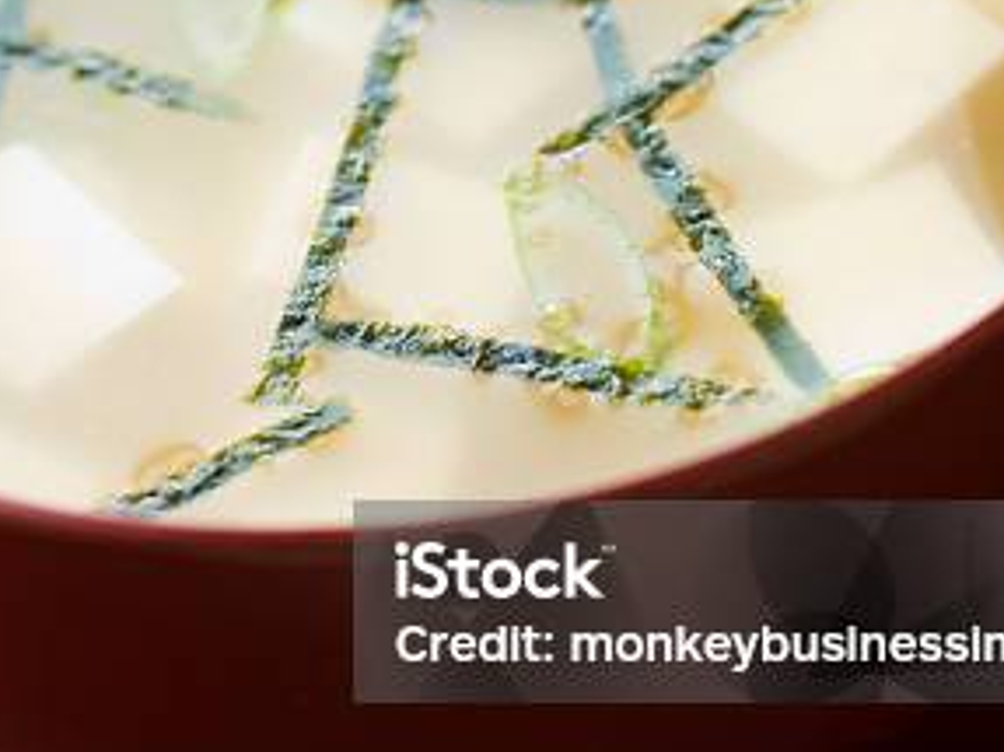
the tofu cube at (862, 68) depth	31.3 cm
